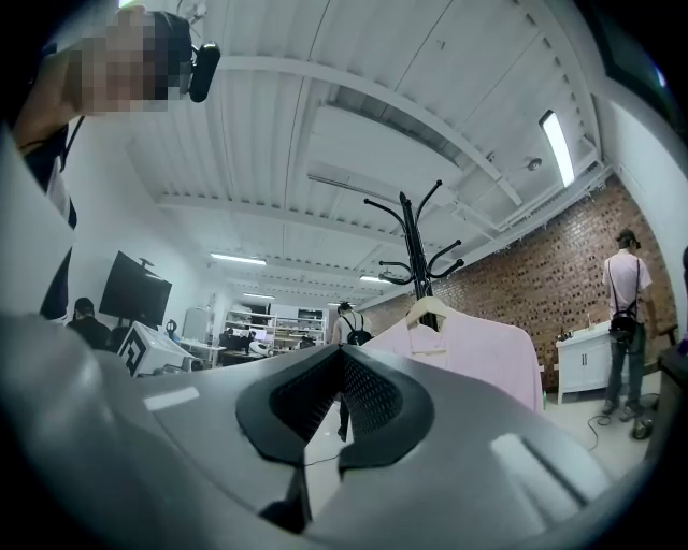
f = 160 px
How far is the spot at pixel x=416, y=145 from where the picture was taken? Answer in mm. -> approx. 1092 millimeters
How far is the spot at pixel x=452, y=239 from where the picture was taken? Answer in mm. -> approx. 2824 millimeters
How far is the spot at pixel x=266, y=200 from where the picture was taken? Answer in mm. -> approx. 2108 millimeters
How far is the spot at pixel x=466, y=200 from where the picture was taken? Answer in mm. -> approx. 1907 millimeters
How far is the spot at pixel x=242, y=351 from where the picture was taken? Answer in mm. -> approx. 2811 millimeters
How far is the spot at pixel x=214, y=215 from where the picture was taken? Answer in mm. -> approx. 2302 millimeters
